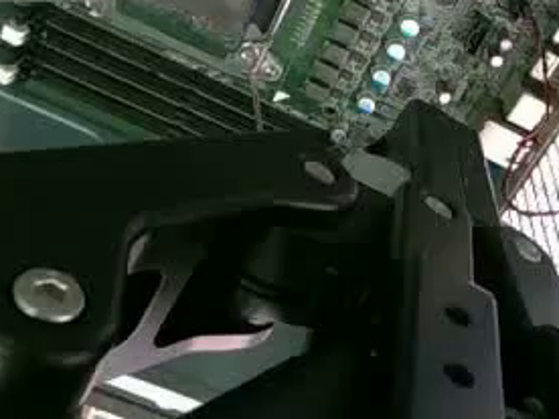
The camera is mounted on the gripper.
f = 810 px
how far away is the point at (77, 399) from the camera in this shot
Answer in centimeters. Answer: Maybe 8.0 cm.
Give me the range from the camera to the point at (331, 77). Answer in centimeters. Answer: Looks like 35.9 cm.
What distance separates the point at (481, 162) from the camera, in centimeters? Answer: Somewhere near 14.8 cm.
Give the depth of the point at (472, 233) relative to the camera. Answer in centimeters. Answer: The point at (472, 233) sits about 12.7 cm away.
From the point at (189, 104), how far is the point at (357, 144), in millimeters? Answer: My estimate is 80 mm.
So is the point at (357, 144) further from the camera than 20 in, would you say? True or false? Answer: False
